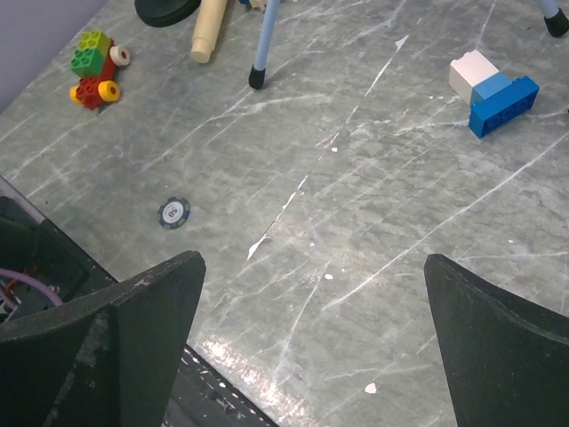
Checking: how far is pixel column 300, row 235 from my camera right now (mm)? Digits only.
402
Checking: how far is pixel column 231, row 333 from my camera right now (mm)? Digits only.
387
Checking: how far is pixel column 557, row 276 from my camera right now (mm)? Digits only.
307
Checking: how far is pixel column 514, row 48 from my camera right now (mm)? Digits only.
400
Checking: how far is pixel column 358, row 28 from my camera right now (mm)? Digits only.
482
